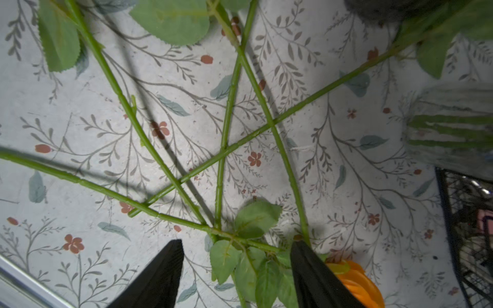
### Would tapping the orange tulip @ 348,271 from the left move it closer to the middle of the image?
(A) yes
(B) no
(B) no

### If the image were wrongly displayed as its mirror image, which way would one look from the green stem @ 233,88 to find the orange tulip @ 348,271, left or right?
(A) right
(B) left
(B) left

